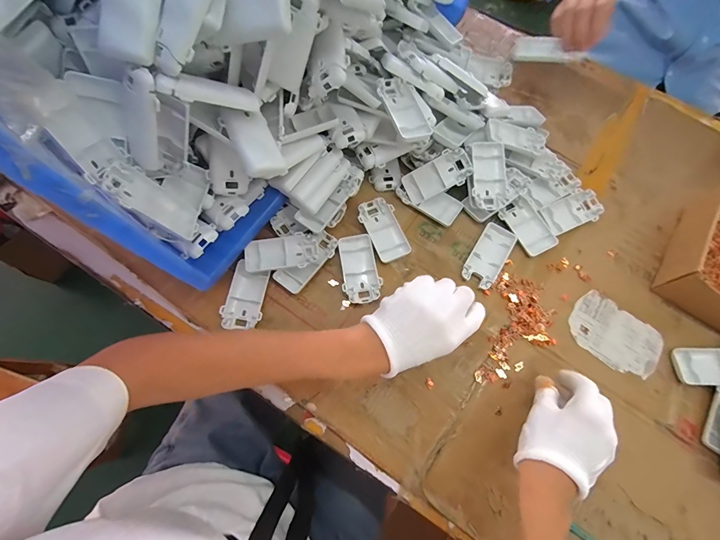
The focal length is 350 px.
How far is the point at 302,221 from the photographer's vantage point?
0.48 meters

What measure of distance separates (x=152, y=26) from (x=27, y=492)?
36.6 cm

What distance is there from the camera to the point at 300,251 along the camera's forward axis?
48.1cm

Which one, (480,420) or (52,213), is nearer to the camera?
(480,420)

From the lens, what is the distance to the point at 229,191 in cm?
42.5

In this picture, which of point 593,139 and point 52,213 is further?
point 593,139

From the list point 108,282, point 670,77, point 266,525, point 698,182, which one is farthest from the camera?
point 670,77

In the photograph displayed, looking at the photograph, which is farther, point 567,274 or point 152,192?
point 567,274

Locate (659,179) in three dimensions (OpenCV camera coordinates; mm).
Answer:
(466, -140, 544)

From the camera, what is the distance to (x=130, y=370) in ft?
1.10

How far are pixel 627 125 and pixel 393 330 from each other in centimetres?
55.6

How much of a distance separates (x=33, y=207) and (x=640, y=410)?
0.85 m

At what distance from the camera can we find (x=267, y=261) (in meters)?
0.46

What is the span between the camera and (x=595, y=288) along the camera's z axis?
18.95 inches

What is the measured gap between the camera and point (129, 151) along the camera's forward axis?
1.174ft

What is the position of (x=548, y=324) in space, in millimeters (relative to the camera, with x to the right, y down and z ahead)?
(246, 72, 457)

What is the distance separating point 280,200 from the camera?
1.542 ft

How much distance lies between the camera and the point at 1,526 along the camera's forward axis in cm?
22.6

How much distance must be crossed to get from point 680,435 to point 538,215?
0.31 meters

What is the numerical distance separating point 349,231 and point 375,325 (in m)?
0.19

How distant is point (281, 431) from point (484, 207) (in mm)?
503

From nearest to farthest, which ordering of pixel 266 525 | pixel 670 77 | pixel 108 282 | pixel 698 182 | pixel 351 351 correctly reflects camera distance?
pixel 351 351 → pixel 266 525 → pixel 108 282 → pixel 698 182 → pixel 670 77

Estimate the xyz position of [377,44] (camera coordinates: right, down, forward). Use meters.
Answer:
(0.023, -0.288, 0.445)
